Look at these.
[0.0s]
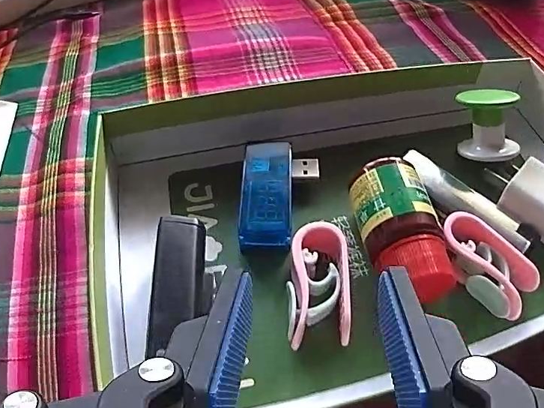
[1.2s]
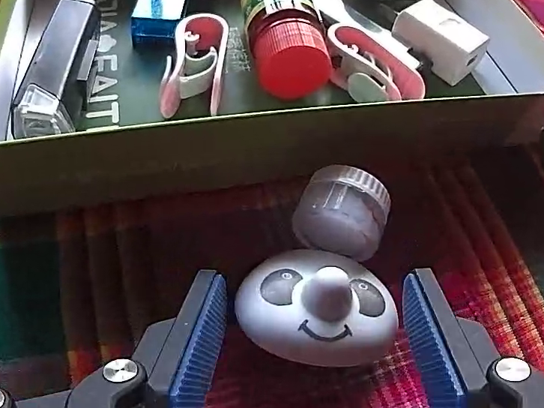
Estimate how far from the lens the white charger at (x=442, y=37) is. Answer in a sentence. The range from the camera to the white charger at (x=442, y=37) is 8.0 in.
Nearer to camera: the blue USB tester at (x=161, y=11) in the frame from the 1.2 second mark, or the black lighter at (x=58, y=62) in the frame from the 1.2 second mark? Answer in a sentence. Of the blue USB tester at (x=161, y=11) in the frame from the 1.2 second mark and the black lighter at (x=58, y=62) in the frame from the 1.2 second mark, the lower depth value goes to the black lighter.
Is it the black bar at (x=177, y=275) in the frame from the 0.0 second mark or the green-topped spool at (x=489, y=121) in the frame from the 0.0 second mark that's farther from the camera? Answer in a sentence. Seen from the camera, of the black bar at (x=177, y=275) in the frame from the 0.0 second mark and the green-topped spool at (x=489, y=121) in the frame from the 0.0 second mark the further one is the green-topped spool.
